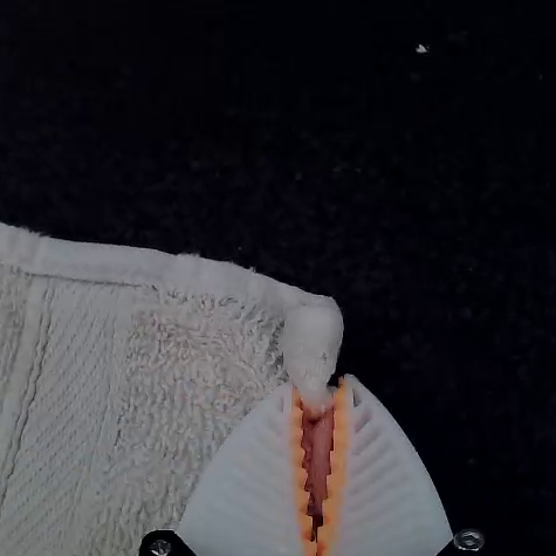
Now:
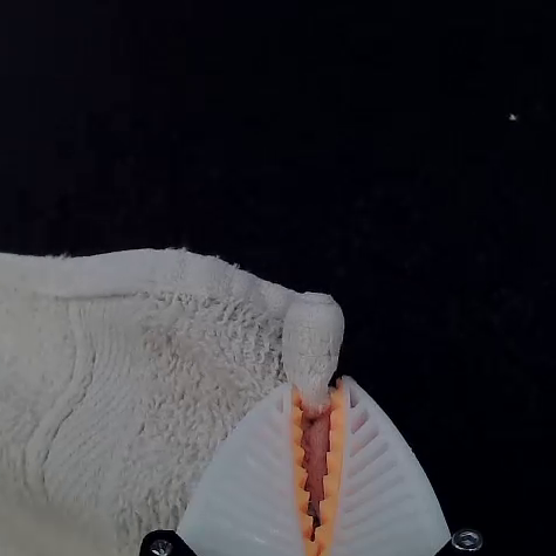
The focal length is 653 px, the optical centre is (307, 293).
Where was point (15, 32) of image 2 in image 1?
out of view
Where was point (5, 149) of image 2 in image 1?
out of view
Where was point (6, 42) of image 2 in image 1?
out of view
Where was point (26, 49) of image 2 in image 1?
out of view
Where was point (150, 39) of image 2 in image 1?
out of view
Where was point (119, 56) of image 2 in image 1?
out of view
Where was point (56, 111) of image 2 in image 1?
out of view
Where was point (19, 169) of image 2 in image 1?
out of view
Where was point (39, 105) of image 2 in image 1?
out of view
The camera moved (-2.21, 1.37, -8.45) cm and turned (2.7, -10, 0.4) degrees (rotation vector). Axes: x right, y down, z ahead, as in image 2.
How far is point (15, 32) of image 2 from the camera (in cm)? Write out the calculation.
Same point in image 1: out of view, so can't triangulate
Estimated depth ~ 36.4 cm
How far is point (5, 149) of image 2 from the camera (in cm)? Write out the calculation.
Same point in image 1: out of view, so can't triangulate
Estimated depth ~ 30.6 cm
